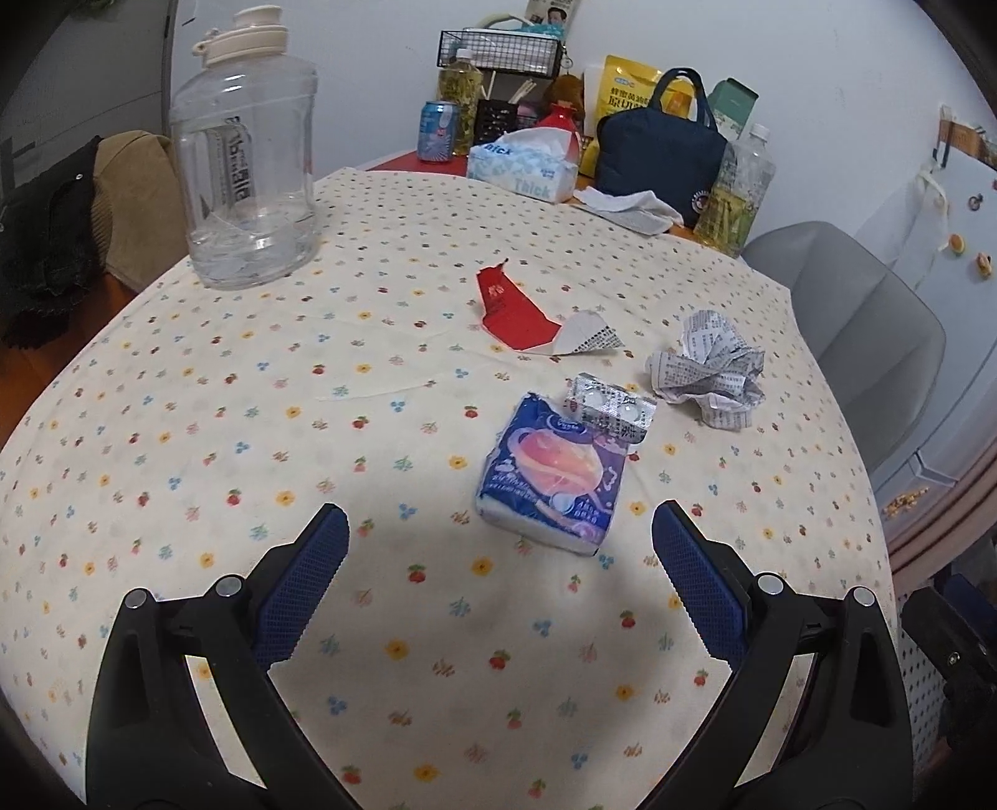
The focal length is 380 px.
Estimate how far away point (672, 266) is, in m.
0.393
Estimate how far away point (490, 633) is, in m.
0.122
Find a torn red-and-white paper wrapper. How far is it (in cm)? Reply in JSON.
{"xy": [514, 319], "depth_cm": 24.7}
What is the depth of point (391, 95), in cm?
72.6
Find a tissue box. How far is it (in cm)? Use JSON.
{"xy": [552, 476], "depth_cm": 15.1}
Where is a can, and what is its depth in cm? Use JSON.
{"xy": [437, 122], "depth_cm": 50.3}
